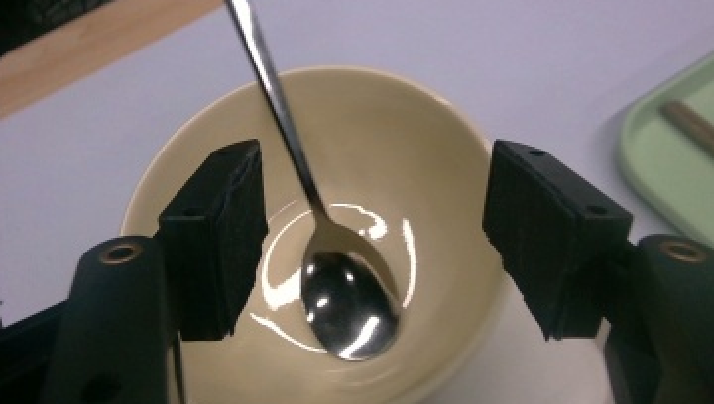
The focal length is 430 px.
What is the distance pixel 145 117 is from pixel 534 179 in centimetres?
23.1

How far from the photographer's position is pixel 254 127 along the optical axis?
0.546ft

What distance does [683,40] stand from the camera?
0.226 meters

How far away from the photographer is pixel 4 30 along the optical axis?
146.4 cm

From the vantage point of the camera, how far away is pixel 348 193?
19.5cm

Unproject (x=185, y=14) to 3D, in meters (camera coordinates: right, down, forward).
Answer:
(-0.130, -0.142, 0.320)

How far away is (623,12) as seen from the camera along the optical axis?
9.48 inches

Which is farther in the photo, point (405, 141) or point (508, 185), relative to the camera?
point (405, 141)

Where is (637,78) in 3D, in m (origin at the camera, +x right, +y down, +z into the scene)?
(0.143, -0.063, 0.219)

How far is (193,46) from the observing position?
27.2 centimetres

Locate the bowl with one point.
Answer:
[227, 371]

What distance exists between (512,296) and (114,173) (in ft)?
0.693

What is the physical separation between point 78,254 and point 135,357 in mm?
195

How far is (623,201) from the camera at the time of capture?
19.0 centimetres

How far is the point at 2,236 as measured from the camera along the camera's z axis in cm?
22.3

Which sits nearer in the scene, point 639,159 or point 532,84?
point 639,159

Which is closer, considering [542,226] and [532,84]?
[542,226]
